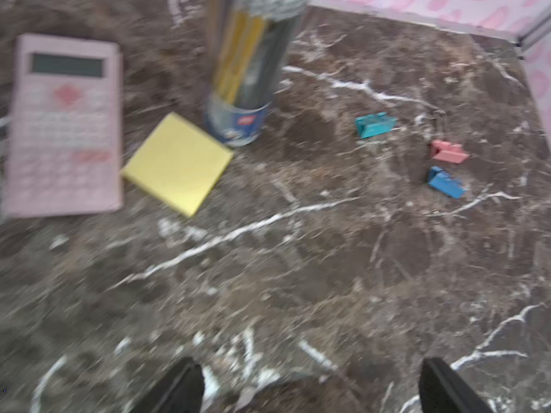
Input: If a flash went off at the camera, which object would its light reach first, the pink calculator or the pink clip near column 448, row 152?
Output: the pink calculator
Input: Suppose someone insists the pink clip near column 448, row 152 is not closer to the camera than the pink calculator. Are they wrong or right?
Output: right
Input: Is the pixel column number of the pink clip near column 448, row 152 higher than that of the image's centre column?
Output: yes
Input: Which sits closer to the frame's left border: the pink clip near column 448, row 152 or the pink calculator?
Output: the pink calculator
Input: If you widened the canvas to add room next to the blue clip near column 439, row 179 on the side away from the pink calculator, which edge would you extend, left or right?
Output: right
